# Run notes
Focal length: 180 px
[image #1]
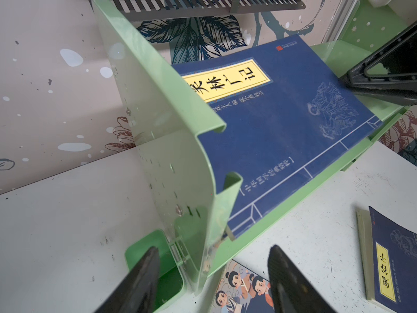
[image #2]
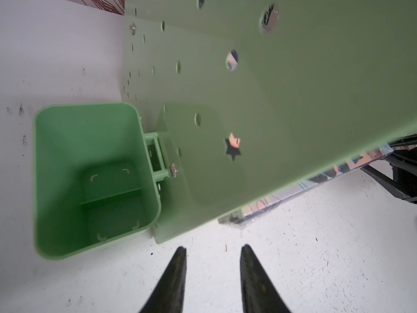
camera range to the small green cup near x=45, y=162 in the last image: 11.2 cm.
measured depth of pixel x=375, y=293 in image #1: 31.7 cm.
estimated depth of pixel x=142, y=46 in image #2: 13.9 cm.
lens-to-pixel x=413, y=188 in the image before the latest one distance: 49.6 cm.
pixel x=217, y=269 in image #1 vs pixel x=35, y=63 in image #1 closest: Pixel x=217, y=269 in image #1.
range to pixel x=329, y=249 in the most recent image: 30.0 cm.
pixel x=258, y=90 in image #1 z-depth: 15.0 cm.
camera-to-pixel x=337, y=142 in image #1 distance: 14.1 cm.
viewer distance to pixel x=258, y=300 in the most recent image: 6.3 cm.
